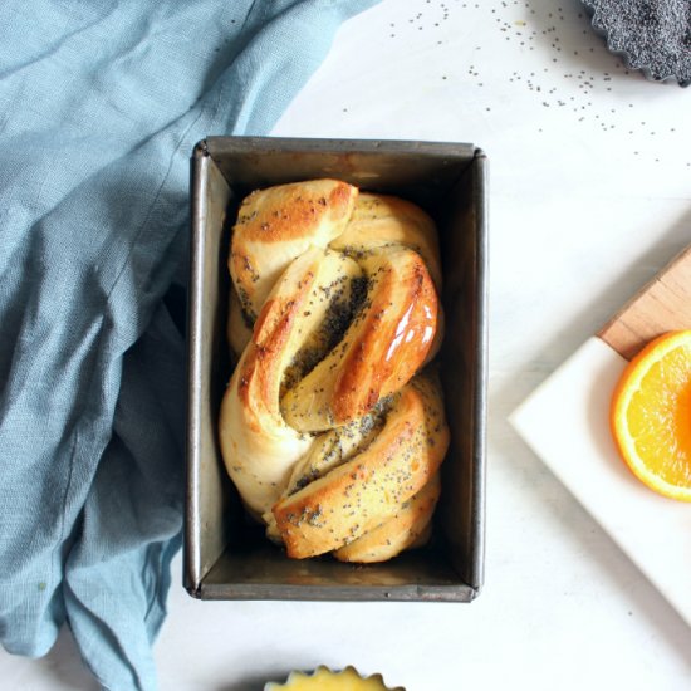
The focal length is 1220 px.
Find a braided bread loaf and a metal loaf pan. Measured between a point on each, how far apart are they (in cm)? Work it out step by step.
Braided bread loaf: at (333, 368), depth ≈ 50.7 cm
Metal loaf pan: at (464, 371), depth ≈ 51.7 cm
Offset across the image ≈ 5.5 cm
Depth offset = 51.7 − 50.7 = 1.0 cm
Total distance = √(offset across the image² + depth offset²) = √(5.5² + 1.0²) = 5.6 cm
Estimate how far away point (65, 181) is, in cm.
57.4
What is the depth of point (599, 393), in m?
0.611
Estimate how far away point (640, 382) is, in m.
0.591
